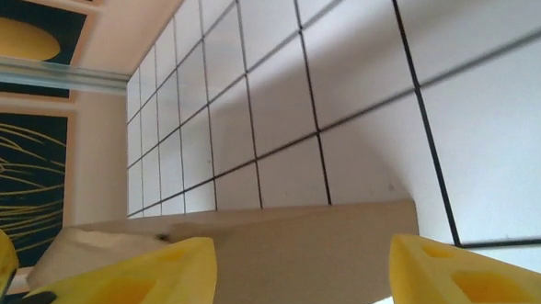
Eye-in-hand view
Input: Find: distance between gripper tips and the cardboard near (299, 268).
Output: ~9.1 cm
